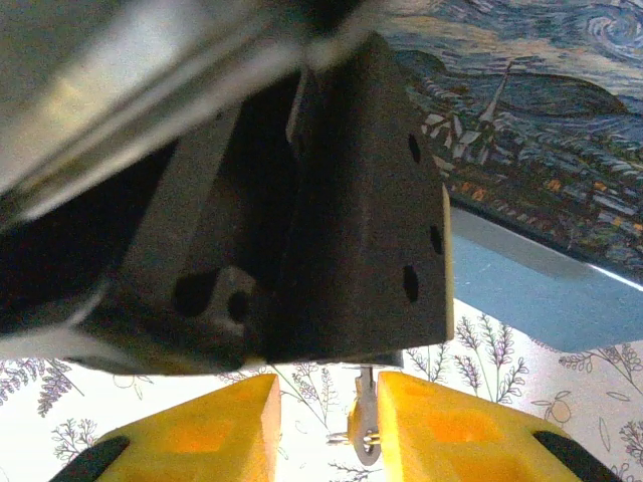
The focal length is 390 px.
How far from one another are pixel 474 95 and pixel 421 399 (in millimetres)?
94

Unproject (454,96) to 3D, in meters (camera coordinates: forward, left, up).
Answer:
(0.122, -0.041, 0.045)

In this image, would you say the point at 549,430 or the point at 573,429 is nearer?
the point at 549,430

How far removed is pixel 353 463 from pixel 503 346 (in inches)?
3.35

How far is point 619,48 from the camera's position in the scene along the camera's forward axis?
13.2 centimetres

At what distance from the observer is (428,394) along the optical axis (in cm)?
7.5

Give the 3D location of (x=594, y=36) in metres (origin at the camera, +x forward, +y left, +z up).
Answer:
(0.133, -0.092, 0.070)

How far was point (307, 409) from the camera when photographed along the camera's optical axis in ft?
0.541

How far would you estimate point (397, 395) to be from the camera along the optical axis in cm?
7.5

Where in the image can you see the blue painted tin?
(543, 131)

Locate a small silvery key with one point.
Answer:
(367, 427)

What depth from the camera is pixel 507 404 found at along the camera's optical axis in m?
0.174

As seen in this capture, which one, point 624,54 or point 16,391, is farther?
point 16,391

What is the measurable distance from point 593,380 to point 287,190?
7.77 inches

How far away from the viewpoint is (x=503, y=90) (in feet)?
0.407

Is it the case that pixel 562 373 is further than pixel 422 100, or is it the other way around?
pixel 562 373

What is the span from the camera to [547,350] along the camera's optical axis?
181 mm

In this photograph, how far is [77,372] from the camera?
15.9 cm

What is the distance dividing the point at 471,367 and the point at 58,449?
0.174m
